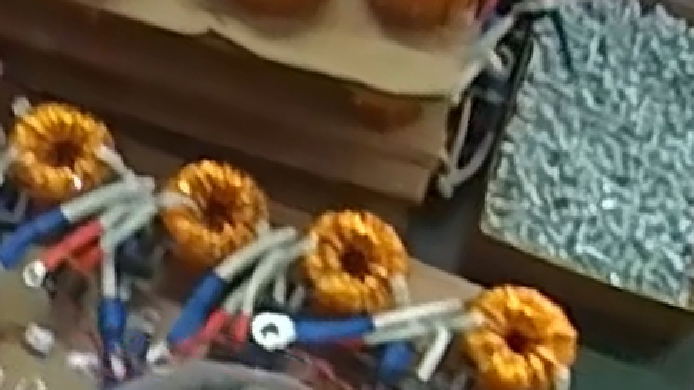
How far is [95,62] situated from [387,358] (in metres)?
0.235

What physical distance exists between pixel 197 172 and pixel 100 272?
0.246 ft

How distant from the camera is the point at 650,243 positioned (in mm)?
694

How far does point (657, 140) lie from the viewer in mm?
732

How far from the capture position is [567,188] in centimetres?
70.3

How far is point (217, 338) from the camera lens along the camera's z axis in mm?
576

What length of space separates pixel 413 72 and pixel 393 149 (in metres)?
0.051

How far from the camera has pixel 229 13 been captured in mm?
597

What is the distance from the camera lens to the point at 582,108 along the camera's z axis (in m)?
0.732

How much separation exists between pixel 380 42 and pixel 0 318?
0.246 m

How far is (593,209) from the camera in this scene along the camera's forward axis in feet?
2.296

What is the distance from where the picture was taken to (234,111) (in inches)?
25.86

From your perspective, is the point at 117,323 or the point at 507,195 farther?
the point at 507,195

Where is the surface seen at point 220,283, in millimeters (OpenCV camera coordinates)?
(-65, 45, 592)

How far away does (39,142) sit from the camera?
2.009ft

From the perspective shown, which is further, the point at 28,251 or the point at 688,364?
the point at 688,364

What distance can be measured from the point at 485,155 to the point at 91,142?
240 millimetres

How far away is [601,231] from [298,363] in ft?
0.699

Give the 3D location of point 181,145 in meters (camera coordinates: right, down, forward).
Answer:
(-0.099, -0.030, 0.684)

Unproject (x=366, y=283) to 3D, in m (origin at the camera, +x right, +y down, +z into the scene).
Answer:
(0.009, 0.046, 0.609)

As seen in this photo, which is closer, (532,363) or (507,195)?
(532,363)
